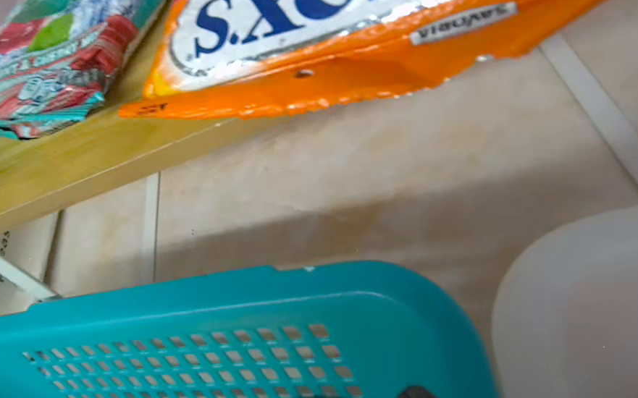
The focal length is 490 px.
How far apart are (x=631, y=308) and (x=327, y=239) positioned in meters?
0.159

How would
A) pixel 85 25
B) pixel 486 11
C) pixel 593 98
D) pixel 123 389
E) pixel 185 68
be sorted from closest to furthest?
pixel 486 11 → pixel 185 68 → pixel 85 25 → pixel 123 389 → pixel 593 98

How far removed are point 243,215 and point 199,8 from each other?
20.2 cm

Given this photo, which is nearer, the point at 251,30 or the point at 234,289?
the point at 251,30

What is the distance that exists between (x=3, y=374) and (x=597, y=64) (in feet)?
1.198

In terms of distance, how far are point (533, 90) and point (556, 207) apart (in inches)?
2.79

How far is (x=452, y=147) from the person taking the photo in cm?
32.7

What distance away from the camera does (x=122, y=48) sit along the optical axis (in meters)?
0.182

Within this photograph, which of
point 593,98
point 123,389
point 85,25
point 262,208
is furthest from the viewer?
point 262,208

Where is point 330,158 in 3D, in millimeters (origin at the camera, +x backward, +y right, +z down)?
(-351, 4, -27)

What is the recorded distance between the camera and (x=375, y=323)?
19.1 cm

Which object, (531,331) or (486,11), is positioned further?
(531,331)

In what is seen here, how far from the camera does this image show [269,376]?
230 mm

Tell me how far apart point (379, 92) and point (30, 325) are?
0.667 ft

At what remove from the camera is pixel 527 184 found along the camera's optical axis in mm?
304

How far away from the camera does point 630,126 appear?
0.302m

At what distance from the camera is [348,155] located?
348 mm

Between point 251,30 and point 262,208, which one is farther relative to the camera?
point 262,208

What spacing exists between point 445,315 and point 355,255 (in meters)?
0.140

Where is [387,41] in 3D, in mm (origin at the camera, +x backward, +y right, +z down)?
(-142, 17, -41)

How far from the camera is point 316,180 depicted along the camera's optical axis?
0.346 meters

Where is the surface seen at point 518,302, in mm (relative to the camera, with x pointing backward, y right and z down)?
(-172, 53, 26)

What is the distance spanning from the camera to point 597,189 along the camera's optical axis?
29.3 cm
